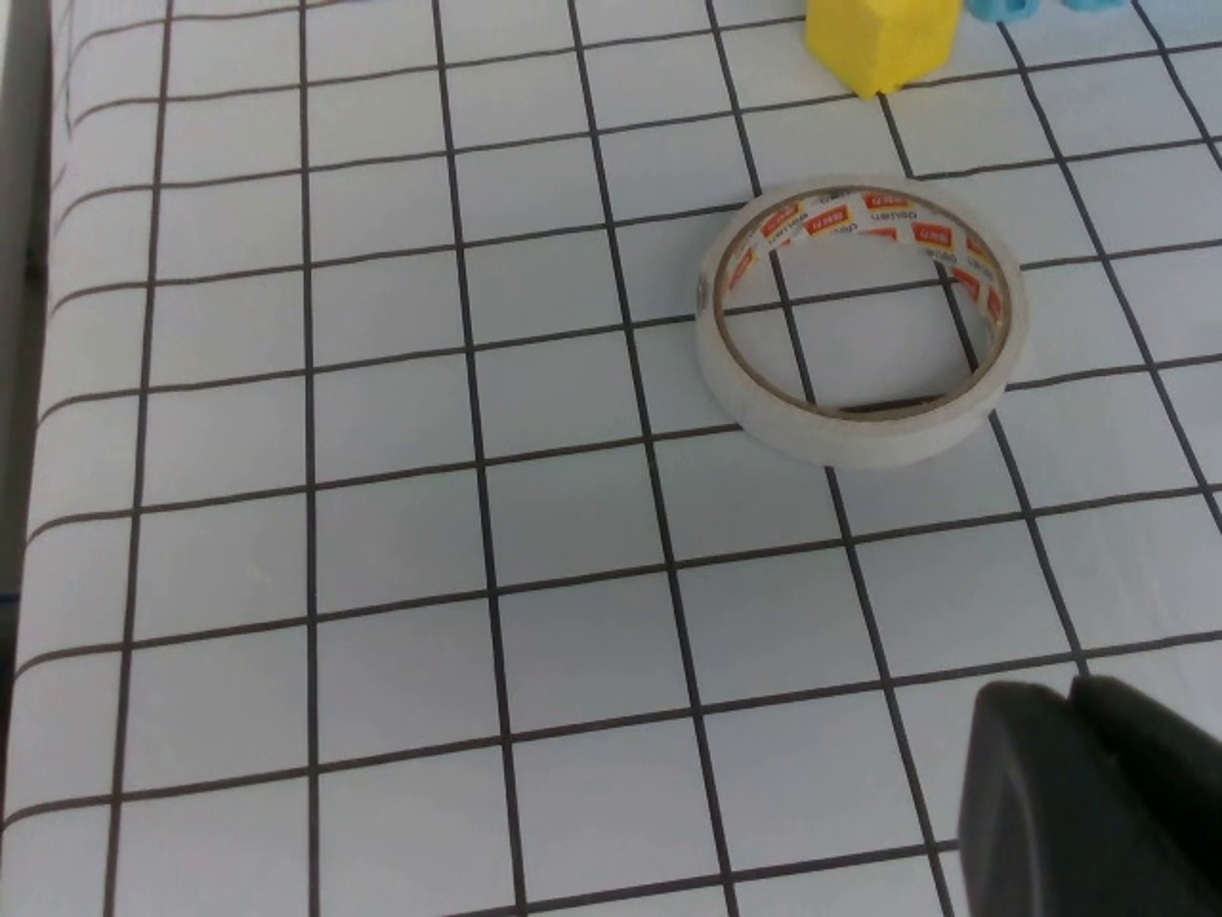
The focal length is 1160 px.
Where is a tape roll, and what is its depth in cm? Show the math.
Location: (902, 211)
Endpoints: (695, 321), (1028, 321)
Apparent size = 1028 − 695 = 333 px
True size ≈ 10.2 cm
Depth = focal length × true size ÷ apparent size = 1160 × 10.2 ÷ 333 = 35.5 cm
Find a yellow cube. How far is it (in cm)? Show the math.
Location: (875, 42)
Endpoints: (808, 48), (951, 48)
Apparent size = 951 − 808 = 143 px
True size ≈ 5.3 cm
Depth = focal length × true size ÷ apparent size = 1160 × 5.3 ÷ 143 = 43.0 cm
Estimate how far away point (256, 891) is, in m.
0.30
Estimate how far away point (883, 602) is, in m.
0.33
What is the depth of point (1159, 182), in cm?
41.5
